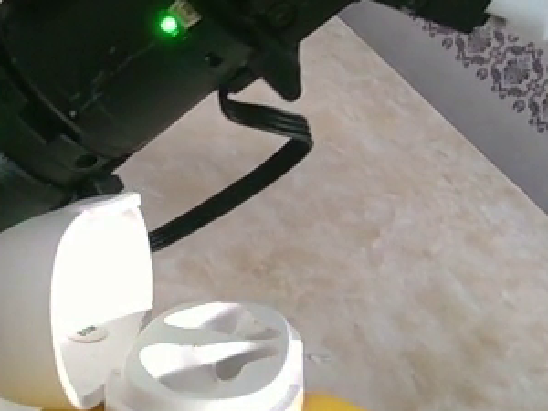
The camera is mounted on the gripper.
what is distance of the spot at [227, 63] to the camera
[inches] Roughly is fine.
7

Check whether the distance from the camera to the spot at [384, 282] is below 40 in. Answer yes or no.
yes

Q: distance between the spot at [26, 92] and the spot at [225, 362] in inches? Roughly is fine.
5

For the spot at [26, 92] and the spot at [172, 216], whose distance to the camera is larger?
spot at [172, 216]

